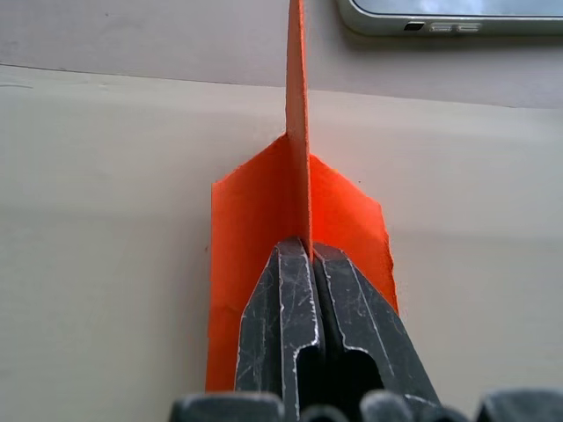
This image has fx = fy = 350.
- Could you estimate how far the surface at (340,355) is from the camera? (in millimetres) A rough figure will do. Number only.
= 58
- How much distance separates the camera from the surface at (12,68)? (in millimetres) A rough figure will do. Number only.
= 157
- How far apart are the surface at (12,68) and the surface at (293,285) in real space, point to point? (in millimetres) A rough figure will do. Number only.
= 175
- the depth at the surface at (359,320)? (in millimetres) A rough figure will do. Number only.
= 63
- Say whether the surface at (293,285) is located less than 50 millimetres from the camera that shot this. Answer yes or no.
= no
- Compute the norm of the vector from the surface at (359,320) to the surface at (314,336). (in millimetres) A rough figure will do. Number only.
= 10
